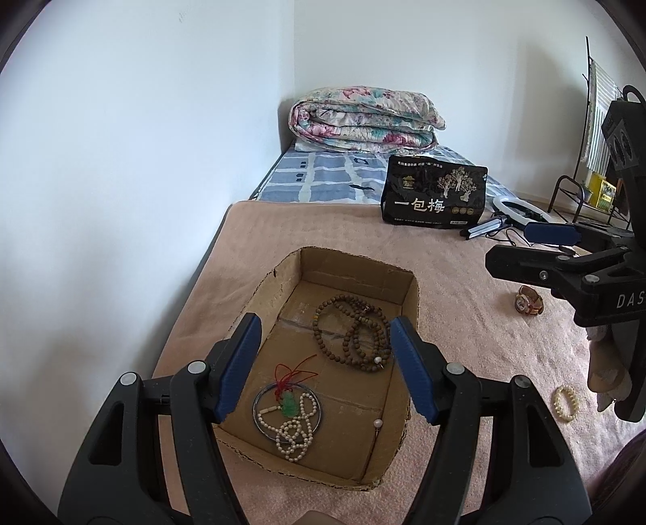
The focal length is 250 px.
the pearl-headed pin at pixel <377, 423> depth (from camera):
8 inches
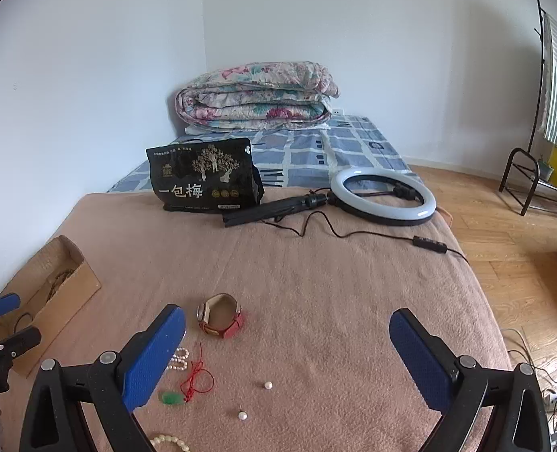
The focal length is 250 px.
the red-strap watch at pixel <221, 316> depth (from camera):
12 inches
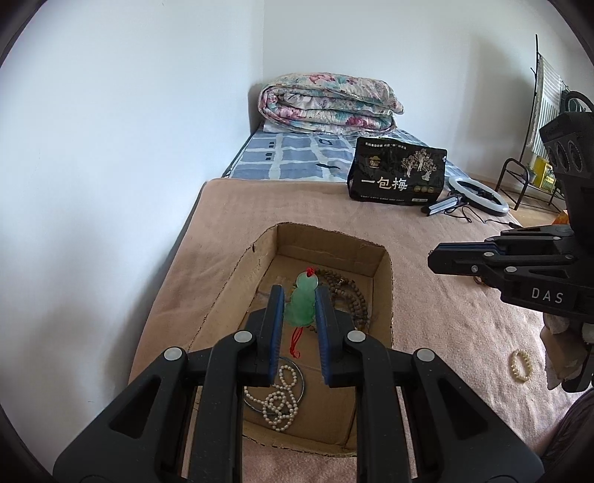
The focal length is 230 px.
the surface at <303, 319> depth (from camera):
5 inches
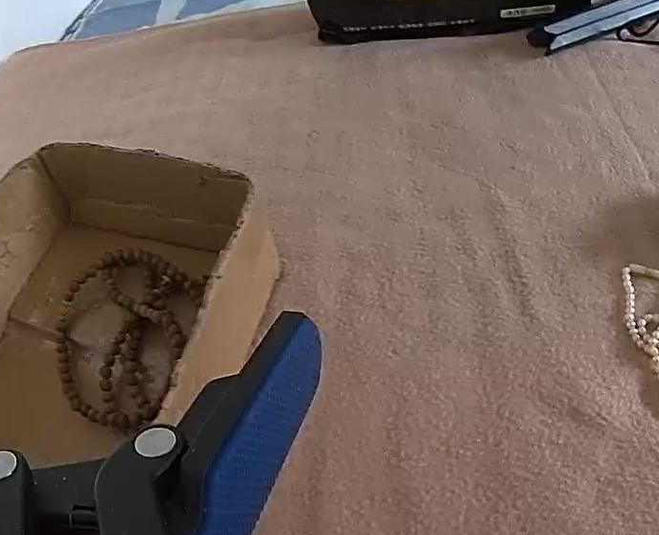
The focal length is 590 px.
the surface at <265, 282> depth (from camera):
12 inches
